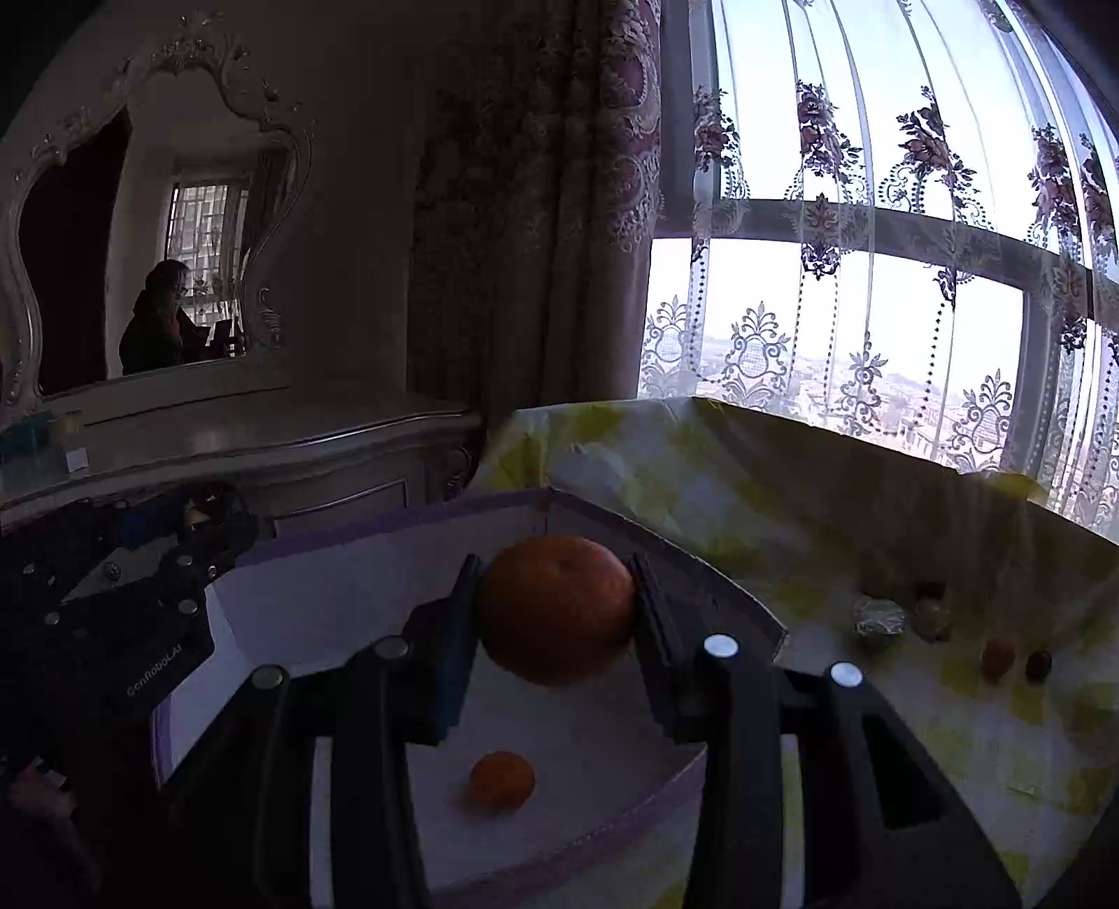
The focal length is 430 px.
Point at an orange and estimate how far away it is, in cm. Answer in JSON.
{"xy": [557, 607], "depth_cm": 9.3}
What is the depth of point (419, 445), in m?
0.603
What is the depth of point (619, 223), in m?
0.483
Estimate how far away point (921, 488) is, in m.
0.392
